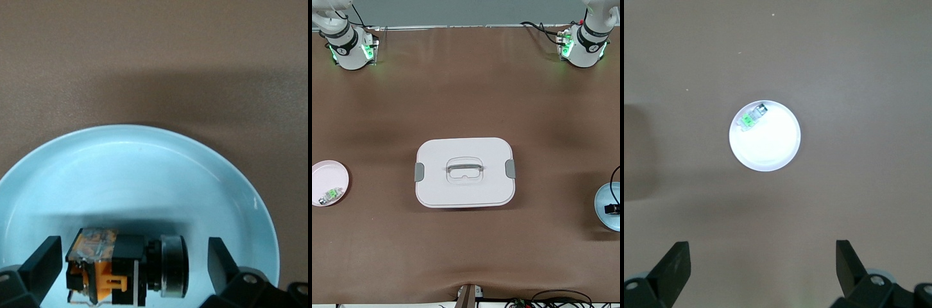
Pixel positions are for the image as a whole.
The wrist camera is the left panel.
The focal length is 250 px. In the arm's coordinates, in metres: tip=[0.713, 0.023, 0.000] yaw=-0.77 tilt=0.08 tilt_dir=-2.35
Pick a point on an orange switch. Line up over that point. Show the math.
Orange switch: at (126, 267)
Spot straight below the gripper: (134, 250)
Error right in the picture ~ -0.002 m
Error up in the picture ~ 0.009 m (measured in the arm's xy plane; from this camera angle, the point appears below the landing spot)
Picture right, in the arm's axes = (cos(yaw), sin(yaw)) = (cos(-0.77), sin(-0.77)) = (0.718, -0.696)
Picture up, in the arm's axes = (-sin(yaw), cos(yaw)) = (0.696, 0.718)
Move = error right * picture right + error up * picture up = -0.002 * (0.718, -0.696) + 0.009 * (0.696, 0.718) = (0.005, 0.008) m
Goal = tip + move = (0.713, 0.023) + (0.005, 0.008) = (0.718, 0.031) m
Distance to move = sqrt(0.005**2 + 0.008**2) = 0.009 m
Lined up already (within 0.02 m)? 0.009 < 0.02, so yes
